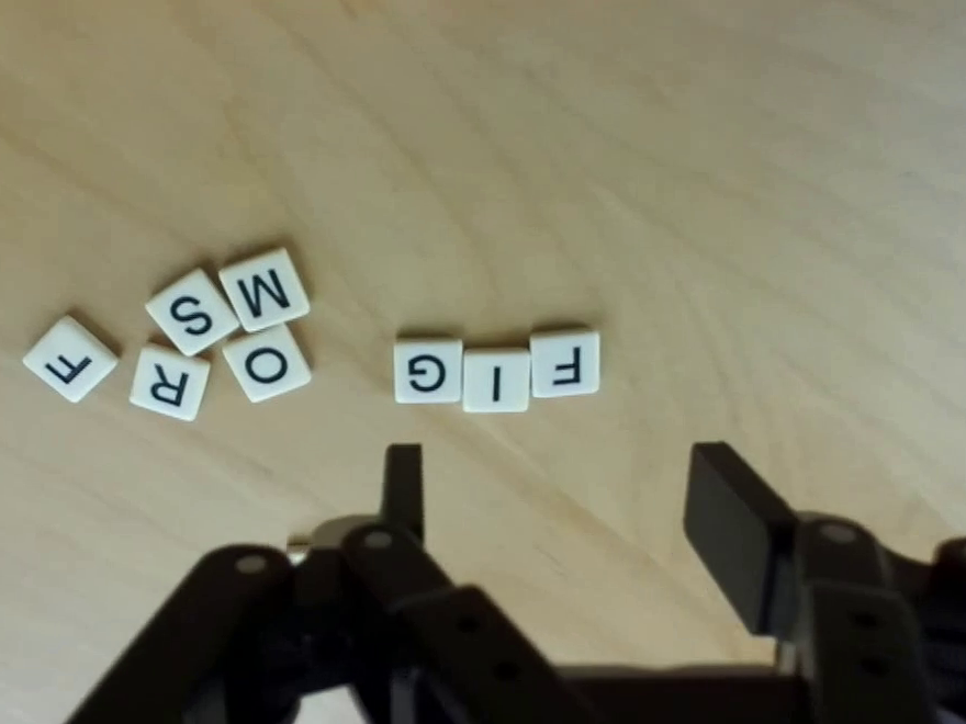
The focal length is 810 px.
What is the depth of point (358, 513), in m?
0.245
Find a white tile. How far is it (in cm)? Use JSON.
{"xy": [70, 360], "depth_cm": 21.7}
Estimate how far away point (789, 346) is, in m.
0.222
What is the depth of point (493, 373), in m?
0.222
